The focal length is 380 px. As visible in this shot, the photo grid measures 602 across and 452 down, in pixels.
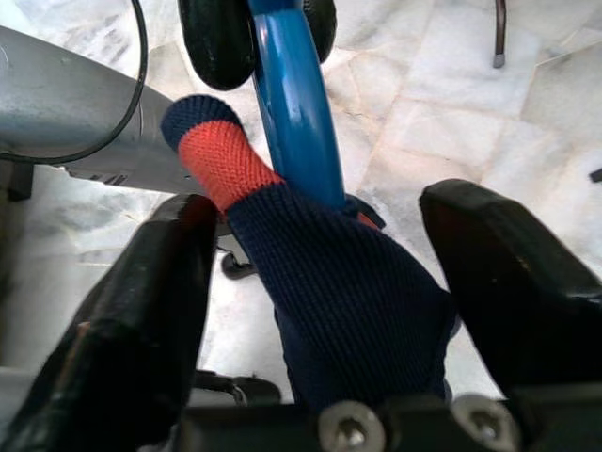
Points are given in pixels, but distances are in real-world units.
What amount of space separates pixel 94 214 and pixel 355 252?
105.3 cm

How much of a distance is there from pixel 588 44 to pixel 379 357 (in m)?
1.19

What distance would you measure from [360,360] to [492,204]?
0.129 ft

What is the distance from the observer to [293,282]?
0.07 m

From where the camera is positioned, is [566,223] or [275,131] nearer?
[275,131]

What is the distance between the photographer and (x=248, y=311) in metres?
0.82

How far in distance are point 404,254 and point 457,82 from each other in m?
1.01

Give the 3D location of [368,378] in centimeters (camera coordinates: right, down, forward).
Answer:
(1.3, 3.0, 7.2)

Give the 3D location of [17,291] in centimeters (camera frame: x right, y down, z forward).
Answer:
(-70.1, 17.9, 93.7)

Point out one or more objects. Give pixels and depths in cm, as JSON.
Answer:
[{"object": "blue bar", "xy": [291, 104], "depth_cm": 9.0}]

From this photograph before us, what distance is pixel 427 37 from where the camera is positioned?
3.321 feet

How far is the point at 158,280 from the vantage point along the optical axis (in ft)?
0.20

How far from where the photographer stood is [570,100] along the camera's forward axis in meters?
0.89

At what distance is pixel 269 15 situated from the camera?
98 millimetres

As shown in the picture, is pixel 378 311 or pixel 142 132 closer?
pixel 378 311

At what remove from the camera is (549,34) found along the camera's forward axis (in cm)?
95.3

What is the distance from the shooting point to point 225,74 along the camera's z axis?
0.337 feet

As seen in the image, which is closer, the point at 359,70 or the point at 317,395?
the point at 317,395
